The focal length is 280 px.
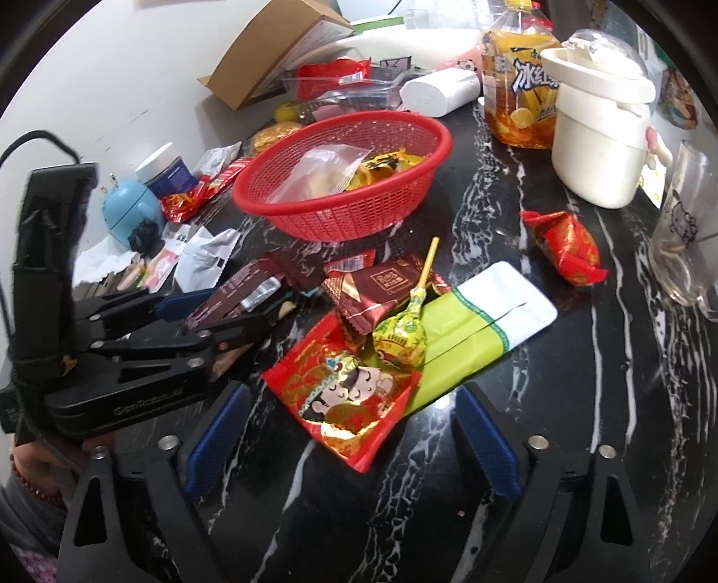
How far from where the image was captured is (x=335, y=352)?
0.13 m

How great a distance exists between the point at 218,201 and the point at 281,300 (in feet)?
0.82

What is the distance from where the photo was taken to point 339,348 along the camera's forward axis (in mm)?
133

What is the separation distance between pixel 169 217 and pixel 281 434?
12.81 inches

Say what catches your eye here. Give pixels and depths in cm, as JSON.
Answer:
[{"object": "red foil packet", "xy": [345, 390], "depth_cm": 11.8}]

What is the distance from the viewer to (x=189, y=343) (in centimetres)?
11.8

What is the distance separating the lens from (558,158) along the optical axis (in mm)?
175

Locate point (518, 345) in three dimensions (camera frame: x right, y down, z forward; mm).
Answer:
(91, 22, 133)

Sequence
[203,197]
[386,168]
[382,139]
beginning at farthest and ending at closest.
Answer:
[203,197] → [382,139] → [386,168]

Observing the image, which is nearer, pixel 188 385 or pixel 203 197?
pixel 188 385

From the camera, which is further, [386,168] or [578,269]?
[386,168]

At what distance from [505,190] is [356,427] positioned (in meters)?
0.22

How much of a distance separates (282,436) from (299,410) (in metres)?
0.03

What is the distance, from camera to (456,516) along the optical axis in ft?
0.31

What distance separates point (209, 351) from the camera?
12.2 centimetres

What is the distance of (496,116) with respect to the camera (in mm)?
224

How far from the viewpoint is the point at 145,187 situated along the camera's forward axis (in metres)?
0.28

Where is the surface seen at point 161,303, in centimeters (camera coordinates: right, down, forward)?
(-13.2, -0.2, 15.7)
